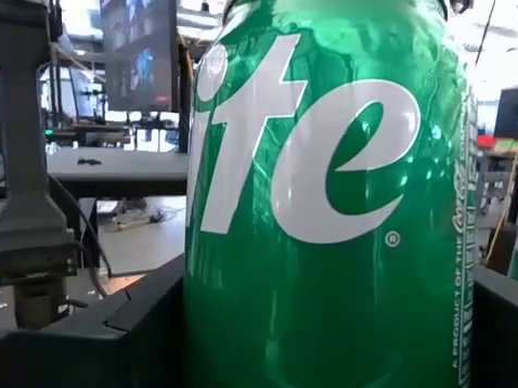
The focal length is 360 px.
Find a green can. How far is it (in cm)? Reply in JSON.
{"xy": [334, 177], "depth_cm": 5.8}
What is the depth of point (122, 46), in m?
1.028
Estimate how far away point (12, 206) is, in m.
0.401
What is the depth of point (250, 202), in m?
0.062
